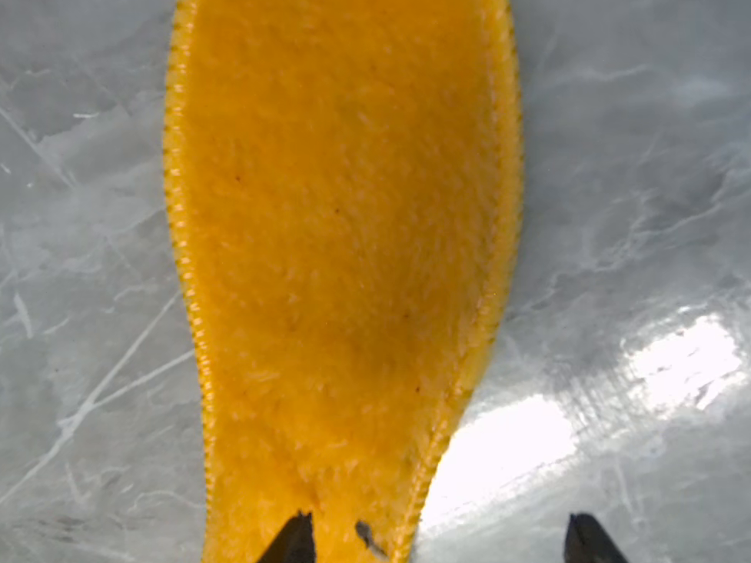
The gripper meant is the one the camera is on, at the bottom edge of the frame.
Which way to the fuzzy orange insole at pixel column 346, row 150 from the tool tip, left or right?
Left, I think.
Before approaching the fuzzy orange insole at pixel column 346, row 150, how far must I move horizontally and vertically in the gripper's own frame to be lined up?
The gripper should go 2.2 cm left and 5.5 cm up.
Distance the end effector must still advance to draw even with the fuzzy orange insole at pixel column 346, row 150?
Around 5.0 cm forward.
